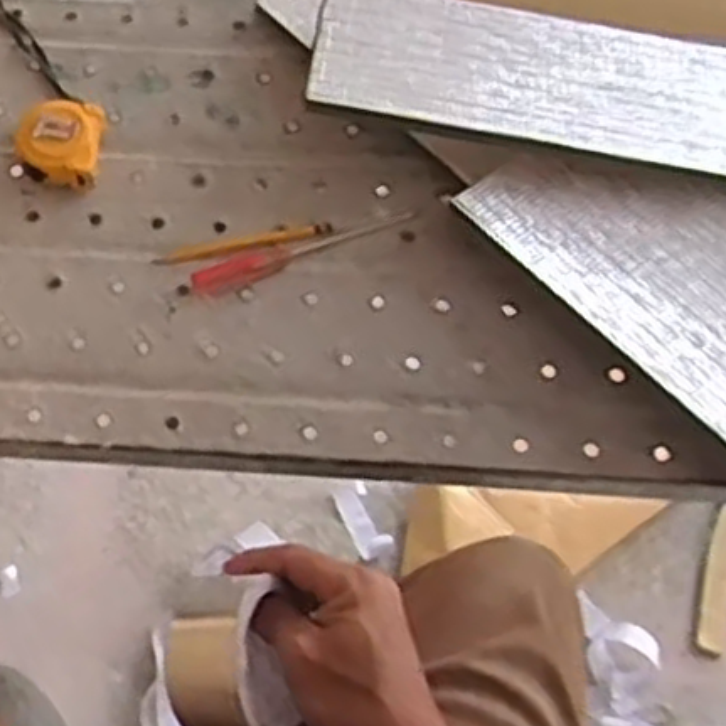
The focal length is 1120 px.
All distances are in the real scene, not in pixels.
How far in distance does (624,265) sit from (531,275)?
70 mm

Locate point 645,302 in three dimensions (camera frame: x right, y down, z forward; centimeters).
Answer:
(19.8, -4.7, 84.2)

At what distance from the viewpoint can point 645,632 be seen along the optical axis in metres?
1.98

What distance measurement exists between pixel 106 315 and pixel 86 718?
4.579ft

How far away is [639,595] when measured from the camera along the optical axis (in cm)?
204.1

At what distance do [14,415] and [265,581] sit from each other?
0.26 m

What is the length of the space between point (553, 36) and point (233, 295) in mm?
336

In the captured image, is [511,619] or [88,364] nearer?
[511,619]

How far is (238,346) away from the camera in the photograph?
84.3 centimetres

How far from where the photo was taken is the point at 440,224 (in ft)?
2.91

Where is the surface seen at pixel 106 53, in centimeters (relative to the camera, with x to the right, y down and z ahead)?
(-22.3, -27.1, 93.8)

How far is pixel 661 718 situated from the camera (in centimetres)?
194.4

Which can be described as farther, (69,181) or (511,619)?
(69,181)

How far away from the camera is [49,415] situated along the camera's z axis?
0.80 metres

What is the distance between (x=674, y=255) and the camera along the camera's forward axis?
86.7 centimetres

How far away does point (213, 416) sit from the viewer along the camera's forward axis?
2.660 ft

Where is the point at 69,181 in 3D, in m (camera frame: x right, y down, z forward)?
(-0.232, -0.144, 0.857)

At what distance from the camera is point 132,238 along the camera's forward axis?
867mm

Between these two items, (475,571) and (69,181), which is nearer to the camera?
(475,571)

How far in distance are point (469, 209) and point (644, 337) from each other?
0.15m

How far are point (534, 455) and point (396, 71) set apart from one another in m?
0.31
